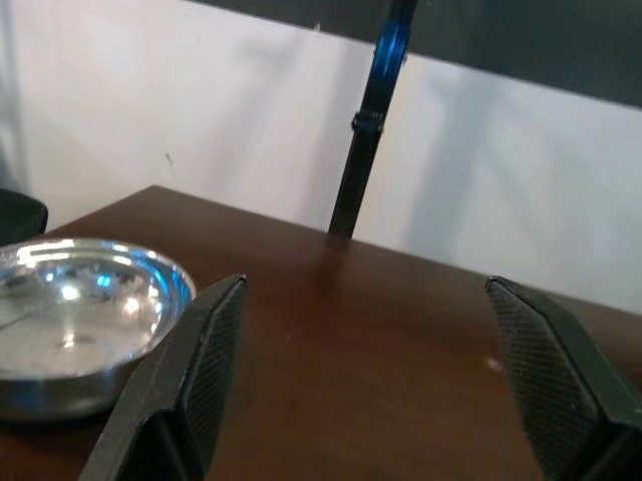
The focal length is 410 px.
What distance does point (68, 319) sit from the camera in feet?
1.058

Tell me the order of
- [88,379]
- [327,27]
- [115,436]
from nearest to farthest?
[115,436] → [88,379] → [327,27]

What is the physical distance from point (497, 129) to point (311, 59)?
41.7cm

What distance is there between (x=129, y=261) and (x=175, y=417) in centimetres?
31.8

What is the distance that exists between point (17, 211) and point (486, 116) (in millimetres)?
991

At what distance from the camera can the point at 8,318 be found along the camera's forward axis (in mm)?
305

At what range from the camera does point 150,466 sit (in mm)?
64

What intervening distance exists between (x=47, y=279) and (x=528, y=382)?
0.362 m

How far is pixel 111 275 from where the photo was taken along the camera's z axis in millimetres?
346

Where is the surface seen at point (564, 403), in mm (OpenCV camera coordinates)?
(45, 31, 74)

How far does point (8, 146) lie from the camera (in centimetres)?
102.4

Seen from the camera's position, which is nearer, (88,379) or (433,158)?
(88,379)

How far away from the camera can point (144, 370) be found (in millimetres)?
73

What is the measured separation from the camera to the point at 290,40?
85.3 cm

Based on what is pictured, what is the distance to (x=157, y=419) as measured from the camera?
64 mm

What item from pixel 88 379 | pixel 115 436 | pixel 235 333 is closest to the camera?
pixel 115 436

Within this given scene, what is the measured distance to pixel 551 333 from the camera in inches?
3.16

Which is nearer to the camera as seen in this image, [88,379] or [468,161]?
[88,379]

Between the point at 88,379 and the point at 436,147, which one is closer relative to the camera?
the point at 88,379

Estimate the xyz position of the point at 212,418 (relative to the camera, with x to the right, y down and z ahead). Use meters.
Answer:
(-0.021, 0.036, 0.079)

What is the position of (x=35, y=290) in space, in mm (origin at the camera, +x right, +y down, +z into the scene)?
(-229, 44, 325)

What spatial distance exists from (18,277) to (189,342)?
1.067 feet

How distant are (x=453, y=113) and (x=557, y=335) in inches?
33.69
